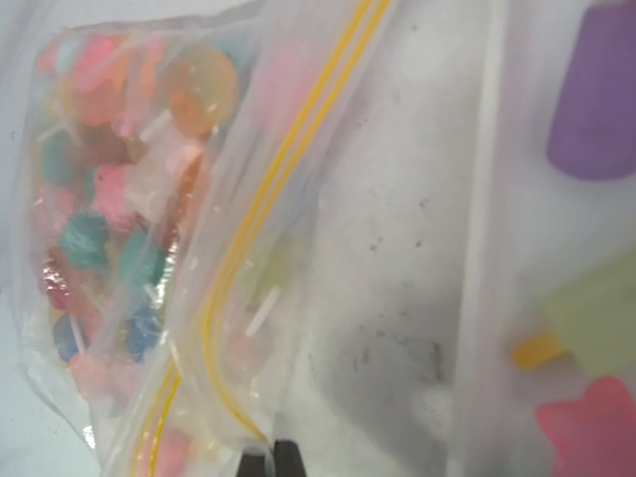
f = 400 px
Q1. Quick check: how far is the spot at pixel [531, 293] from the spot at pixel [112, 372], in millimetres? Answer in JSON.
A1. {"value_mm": 151}

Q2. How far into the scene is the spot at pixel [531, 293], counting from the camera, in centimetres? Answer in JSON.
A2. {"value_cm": 8.3}

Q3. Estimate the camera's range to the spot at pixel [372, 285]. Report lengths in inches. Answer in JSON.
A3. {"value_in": 4.2}

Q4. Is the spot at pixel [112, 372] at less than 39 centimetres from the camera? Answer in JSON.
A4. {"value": true}

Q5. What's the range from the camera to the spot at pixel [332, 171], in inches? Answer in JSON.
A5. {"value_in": 4.3}

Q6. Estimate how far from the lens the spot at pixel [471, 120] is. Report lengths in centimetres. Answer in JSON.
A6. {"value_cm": 9.1}

